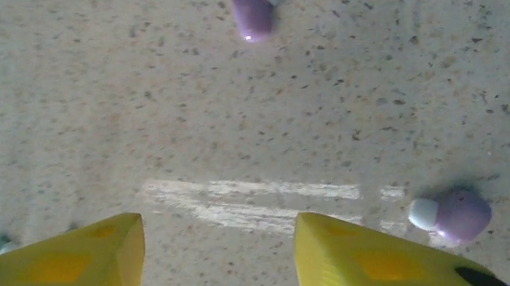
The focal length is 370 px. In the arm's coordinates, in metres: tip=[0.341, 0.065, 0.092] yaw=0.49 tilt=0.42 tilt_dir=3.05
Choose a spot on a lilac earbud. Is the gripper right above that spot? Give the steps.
Lilac earbud: pixel (254, 4)
Where the gripper would land: (278, 134)
Error right in the picture ≈ -0.008 m
Error up in the picture ≈ 0.057 m
Picture right, in the arm's axes = (cos(yaw), sin(yaw)) = (cos(0.49), sin(0.49)) = (0.882, 0.471)
Picture up, in the arm's axes = (-sin(yaw), cos(yaw)) = (-0.471, 0.882)
Move = error right × picture right + error up × picture up = -0.008 × (0.882, 0.471) + 0.057 × (-0.471, 0.882) = (-0.034, 0.047) m
Goal = tip + move = (0.341, 0.065) + (-0.034, 0.047) = (0.307, 0.112) m
Length of the move = √((-0.034)² + 0.047²) = 0.058 m
Lined up (within 0.02 m)? 0.058 ≥ 0.02, so no
